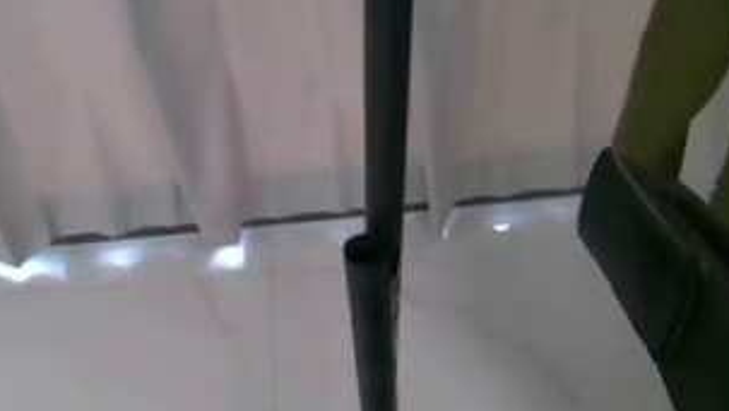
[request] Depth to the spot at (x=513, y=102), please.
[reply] 1.395 m
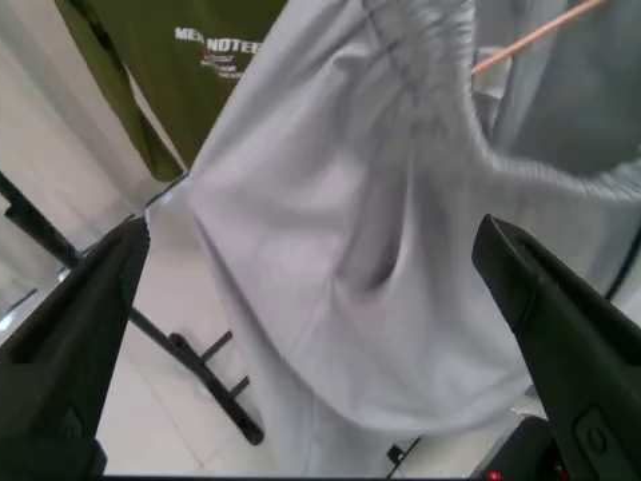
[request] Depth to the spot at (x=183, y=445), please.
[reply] 1.076 m
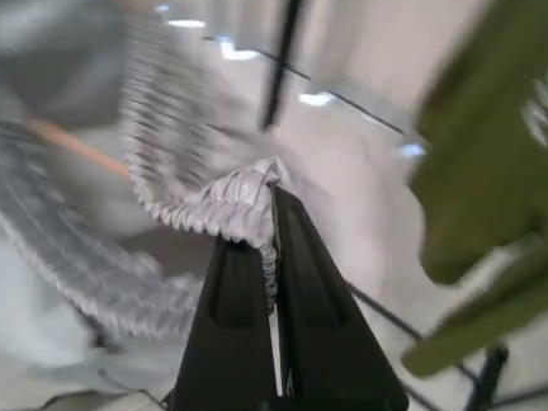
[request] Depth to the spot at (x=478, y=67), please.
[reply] 0.651 m
